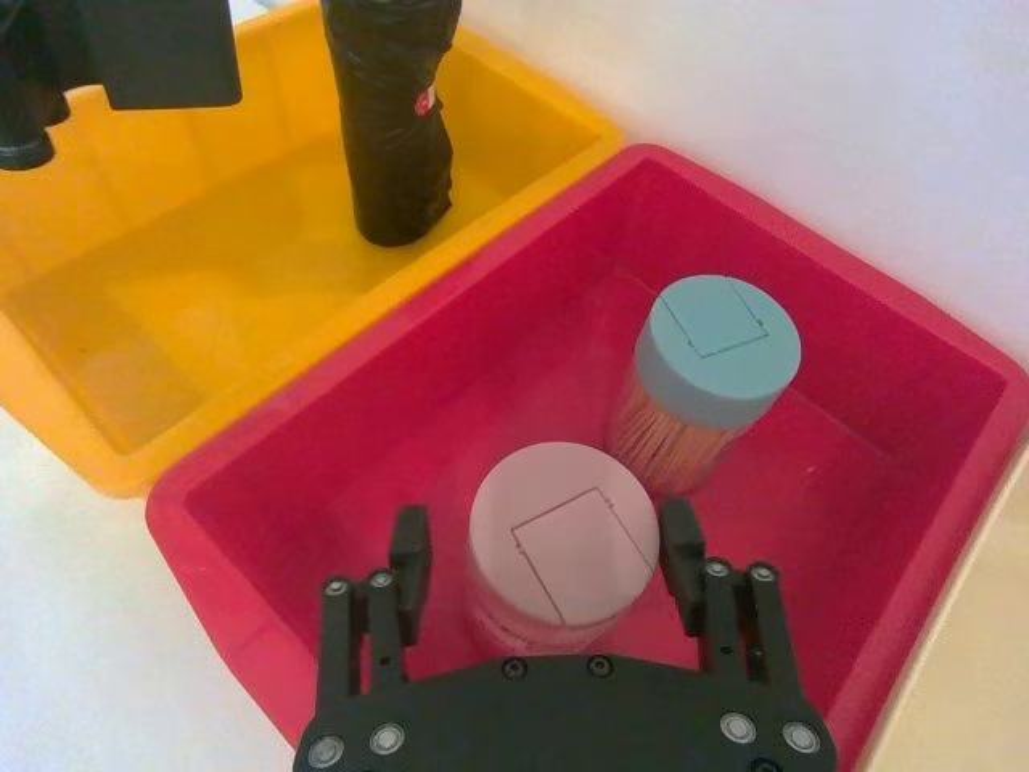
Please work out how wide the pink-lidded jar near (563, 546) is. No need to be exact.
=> 5 centimeters or so.
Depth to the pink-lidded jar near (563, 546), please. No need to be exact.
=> The pink-lidded jar near (563, 546) sits about 15 centimeters away.
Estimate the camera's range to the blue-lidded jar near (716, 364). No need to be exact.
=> 19 centimeters.
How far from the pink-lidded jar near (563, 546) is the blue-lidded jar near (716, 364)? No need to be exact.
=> About 8 centimeters, straight-line.
